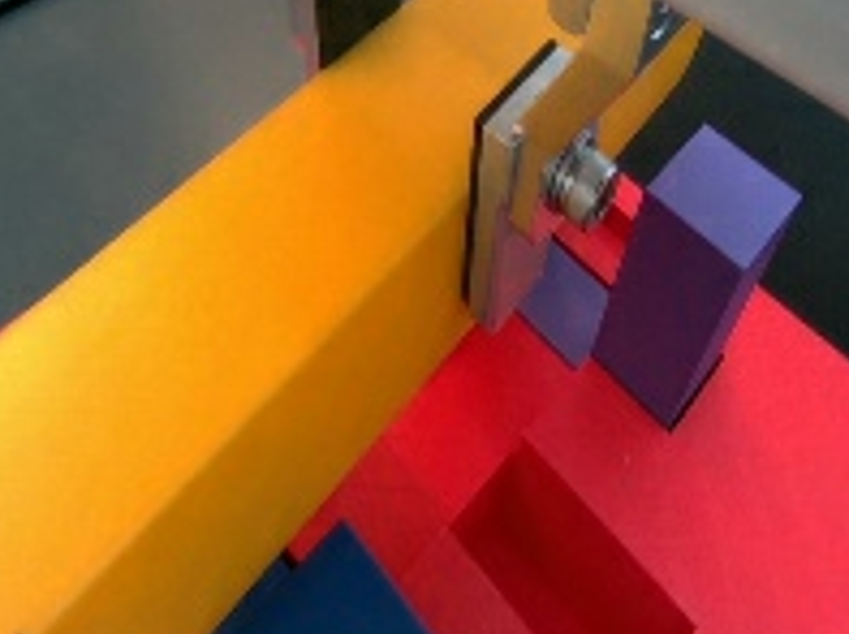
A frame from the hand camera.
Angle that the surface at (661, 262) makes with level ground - 87 degrees
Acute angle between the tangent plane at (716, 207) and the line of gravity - 89 degrees
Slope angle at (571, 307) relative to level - 2 degrees
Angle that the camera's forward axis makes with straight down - 40 degrees
